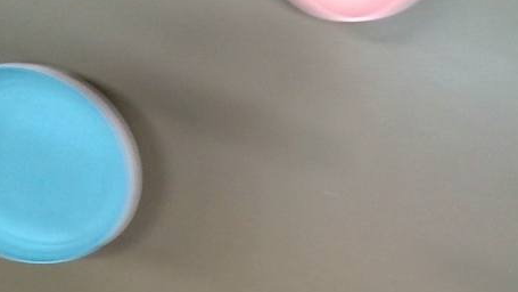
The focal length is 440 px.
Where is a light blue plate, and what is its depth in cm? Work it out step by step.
Pixel: (33, 171)
Endpoints: (32, 65), (32, 262)
Apparent size = 262 − 65 = 197 px
Real size ≈ 20.7 cm
Depth = focal length × real size ÷ apparent size = 440 × 20.7 ÷ 197 = 46.2 cm
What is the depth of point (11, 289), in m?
0.523
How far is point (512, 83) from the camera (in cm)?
41.3
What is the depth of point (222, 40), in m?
0.418
